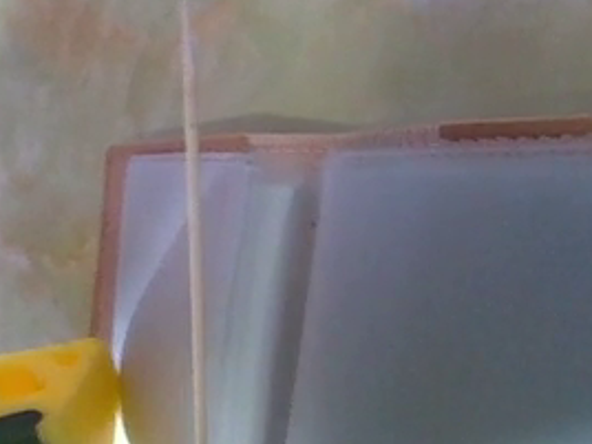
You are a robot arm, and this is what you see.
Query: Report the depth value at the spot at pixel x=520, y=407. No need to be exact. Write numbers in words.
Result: One hundred fifteen millimetres.
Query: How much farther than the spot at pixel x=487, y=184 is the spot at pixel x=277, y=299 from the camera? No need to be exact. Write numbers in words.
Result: Thirty millimetres.
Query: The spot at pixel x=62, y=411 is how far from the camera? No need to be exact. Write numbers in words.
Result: One hundred forty-five millimetres.
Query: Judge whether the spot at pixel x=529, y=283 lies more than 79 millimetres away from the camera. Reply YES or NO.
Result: YES.
